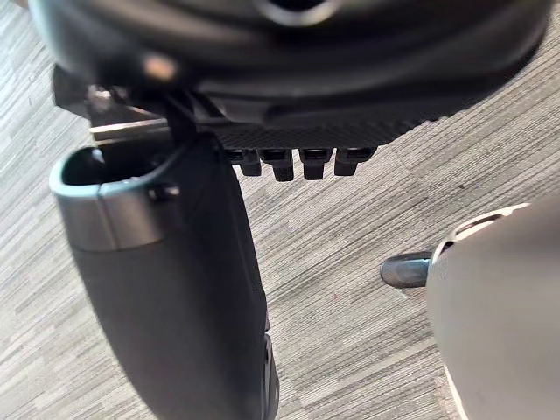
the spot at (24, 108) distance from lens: 1082 mm
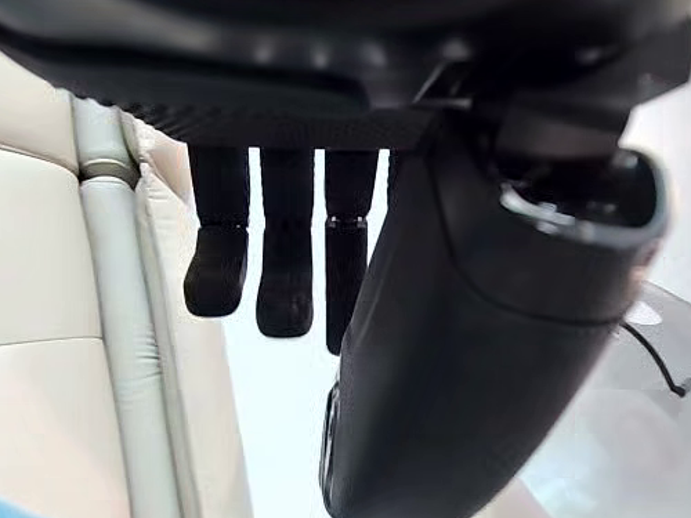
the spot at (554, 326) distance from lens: 48 mm
